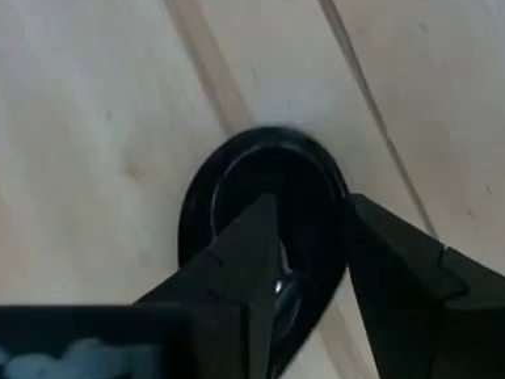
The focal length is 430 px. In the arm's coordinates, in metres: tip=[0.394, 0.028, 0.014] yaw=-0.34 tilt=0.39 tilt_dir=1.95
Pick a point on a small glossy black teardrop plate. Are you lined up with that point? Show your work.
Small glossy black teardrop plate: pixel (311, 202)
Going straight down, the gripper lands at: (330, 204)
Offset right in the image: about -0.005 m
Offset up in the image: about 0.000 m
Image right, in the arm's axes = (cos(yaw), sin(yaw)) = (cos(-0.34), sin(-0.34)) = (0.943, -0.333)
Image up, in the arm's axes = (-sin(yaw), cos(yaw)) = (0.333, 0.943)
Move = offset right * image right + offset up * image up = -0.005 * (0.943, -0.333) + 0.000 * (0.333, 0.943) = (-0.005, 0.002) m
Goal = tip + move = (0.394, 0.028) + (-0.005, 0.002) = (0.389, 0.030) m
Length of the move = sqrt((-0.005)^2 + 0.002^2) = 0.005 m
Lined up (within 0.02 m)? 0.005 < 0.02, so yes
